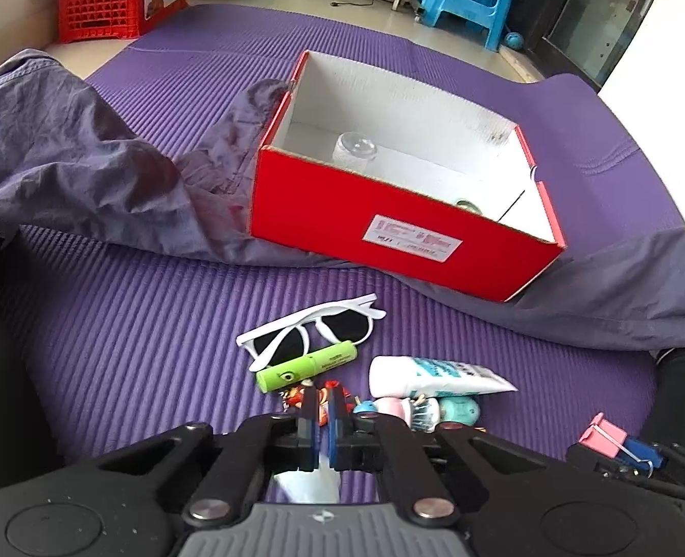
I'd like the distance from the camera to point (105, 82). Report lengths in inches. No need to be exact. From the viewpoint of this photo, point (105, 82) is 20 in away.
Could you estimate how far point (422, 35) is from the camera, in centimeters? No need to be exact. The estimated depth of point (422, 35) from the camera is 111 cm.
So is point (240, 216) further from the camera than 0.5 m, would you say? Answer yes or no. No
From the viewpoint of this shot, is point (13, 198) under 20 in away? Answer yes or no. Yes
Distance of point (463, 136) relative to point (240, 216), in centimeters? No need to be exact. The 3D distance between point (240, 216) and point (463, 136) comes to 31 cm.
